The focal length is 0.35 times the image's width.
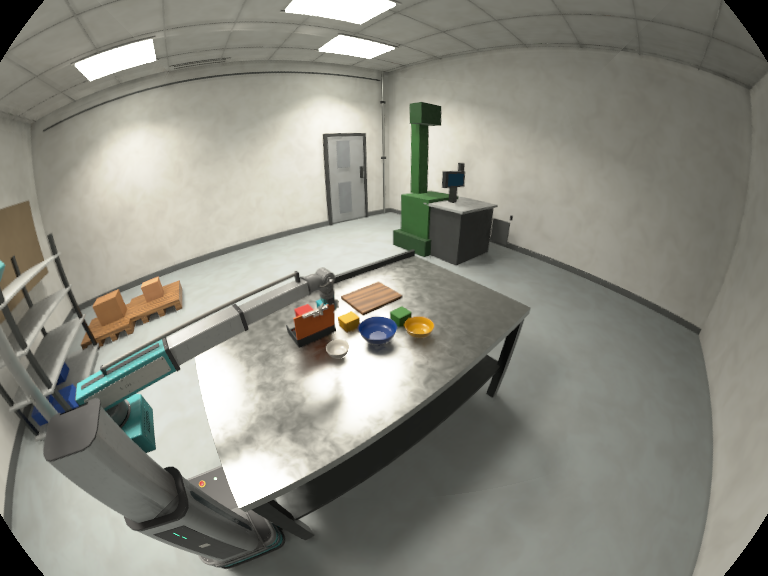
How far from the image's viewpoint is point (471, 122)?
440.7 cm

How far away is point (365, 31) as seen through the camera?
297.7cm

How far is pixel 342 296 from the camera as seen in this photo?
1646 mm

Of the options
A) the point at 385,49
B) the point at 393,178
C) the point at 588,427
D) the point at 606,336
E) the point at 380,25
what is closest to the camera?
the point at 588,427

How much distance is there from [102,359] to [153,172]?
10.942 ft

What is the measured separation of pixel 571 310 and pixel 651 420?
1.84m

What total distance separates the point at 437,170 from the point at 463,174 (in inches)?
66.28

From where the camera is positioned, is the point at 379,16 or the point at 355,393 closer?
the point at 355,393

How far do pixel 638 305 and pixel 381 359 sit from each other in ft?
14.56

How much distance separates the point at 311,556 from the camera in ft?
2.97

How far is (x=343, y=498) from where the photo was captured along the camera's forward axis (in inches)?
49.65

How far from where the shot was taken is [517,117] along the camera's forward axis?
366.1 centimetres

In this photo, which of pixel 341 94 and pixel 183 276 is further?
pixel 341 94

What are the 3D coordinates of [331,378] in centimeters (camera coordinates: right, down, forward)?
(-22.6, 38.9, 109.5)

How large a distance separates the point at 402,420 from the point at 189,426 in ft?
6.10

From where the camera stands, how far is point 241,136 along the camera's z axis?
13.548 ft

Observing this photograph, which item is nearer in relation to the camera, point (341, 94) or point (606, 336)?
point (606, 336)

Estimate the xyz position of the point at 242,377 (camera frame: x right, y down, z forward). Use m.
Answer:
(-0.649, 0.411, 1.067)

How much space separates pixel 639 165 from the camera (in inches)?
92.97

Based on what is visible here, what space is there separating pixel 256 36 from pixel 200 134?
6.793 feet

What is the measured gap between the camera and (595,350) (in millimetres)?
2245

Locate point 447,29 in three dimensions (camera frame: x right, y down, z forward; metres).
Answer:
(1.015, -4.131, 2.782)

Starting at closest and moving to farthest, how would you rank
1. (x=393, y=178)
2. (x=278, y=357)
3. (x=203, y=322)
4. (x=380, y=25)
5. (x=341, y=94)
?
(x=203, y=322) → (x=278, y=357) → (x=380, y=25) → (x=341, y=94) → (x=393, y=178)
